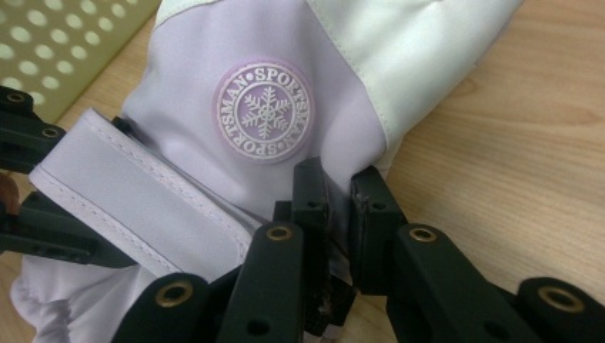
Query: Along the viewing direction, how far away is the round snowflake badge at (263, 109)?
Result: Approximately 82 millimeters.
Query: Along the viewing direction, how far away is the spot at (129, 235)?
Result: Approximately 78 millimeters.
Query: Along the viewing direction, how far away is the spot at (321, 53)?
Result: Approximately 82 millimeters.
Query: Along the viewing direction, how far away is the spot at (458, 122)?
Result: Approximately 153 millimeters.
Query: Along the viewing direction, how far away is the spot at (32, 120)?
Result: Approximately 118 millimeters.
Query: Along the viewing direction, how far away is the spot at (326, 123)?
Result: Approximately 89 millimeters.
